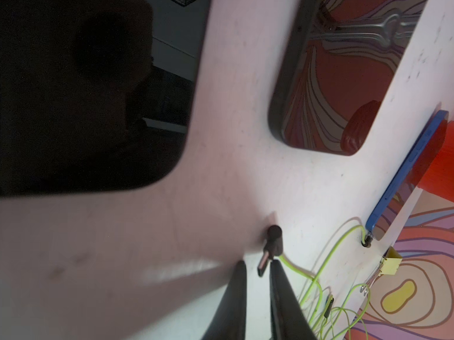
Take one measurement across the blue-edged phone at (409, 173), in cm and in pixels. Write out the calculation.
Physical size: about 14.5 cm
Edge pixels: (372, 233), (448, 112)
Apparent size = sqrt((448 - 372)^2 + (233 - 112)^2) = 143 px
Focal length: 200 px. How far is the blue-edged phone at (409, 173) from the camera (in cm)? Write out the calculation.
Depth = focal length * physical size / apparent size = 200 * 14.5 / 143 = 20.3 cm
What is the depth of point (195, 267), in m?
0.078
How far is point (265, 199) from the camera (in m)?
0.089
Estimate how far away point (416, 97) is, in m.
0.163
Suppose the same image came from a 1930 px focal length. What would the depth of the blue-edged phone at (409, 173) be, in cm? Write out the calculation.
Depth = focal length * physical size / apparent size = 1930 * 14.5 / 143 = 195.7 cm
